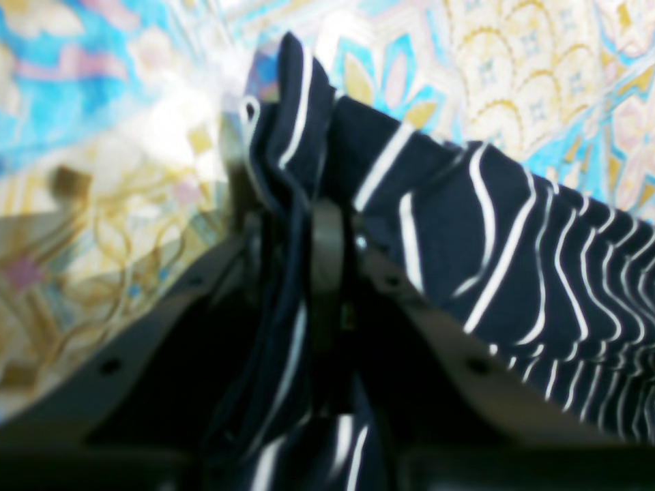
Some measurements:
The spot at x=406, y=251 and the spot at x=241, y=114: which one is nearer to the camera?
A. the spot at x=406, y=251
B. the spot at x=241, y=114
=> B. the spot at x=241, y=114
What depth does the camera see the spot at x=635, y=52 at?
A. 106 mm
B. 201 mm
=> B. 201 mm
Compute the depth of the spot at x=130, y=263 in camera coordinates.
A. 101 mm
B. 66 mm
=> A. 101 mm
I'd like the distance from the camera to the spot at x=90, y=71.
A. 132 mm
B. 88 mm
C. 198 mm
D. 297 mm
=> B. 88 mm
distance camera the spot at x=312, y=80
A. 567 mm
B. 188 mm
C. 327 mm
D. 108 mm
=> D. 108 mm
